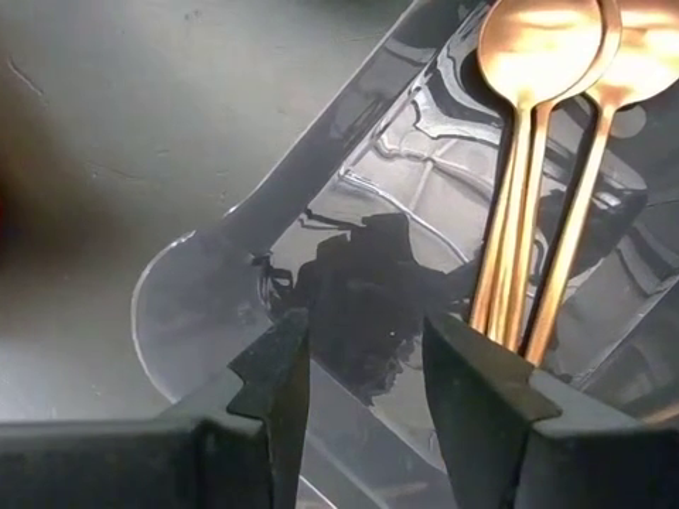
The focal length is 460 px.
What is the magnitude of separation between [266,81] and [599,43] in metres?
0.123

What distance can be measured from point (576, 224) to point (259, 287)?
0.413 feet

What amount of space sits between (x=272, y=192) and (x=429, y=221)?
65mm

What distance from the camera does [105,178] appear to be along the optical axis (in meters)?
0.195

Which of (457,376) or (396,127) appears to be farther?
(396,127)

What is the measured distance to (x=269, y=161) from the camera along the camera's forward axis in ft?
0.622

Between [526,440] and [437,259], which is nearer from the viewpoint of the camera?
[526,440]

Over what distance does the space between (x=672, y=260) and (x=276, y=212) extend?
0.156 metres

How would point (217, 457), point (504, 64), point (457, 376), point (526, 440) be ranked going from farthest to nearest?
point (504, 64) → point (457, 376) → point (526, 440) → point (217, 457)

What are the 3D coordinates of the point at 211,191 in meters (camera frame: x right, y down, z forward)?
(-0.053, -0.026, 0.192)

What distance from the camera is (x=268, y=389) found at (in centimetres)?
6.5

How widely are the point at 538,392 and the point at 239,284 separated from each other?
143mm

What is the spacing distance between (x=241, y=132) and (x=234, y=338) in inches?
3.37

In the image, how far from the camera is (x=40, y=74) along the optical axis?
19.6cm

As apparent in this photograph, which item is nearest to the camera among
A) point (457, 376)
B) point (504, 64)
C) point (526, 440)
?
point (526, 440)

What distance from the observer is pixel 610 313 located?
0.182 metres

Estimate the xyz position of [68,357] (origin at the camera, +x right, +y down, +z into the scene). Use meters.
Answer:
(-0.118, 0.045, 0.198)

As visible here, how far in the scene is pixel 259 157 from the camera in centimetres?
19.0

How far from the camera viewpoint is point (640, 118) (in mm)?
179

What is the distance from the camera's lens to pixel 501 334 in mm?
179

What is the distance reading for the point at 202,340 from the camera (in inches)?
7.55

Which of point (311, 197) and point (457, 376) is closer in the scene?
point (457, 376)

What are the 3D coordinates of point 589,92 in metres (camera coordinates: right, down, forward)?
(0.093, -0.060, 0.173)
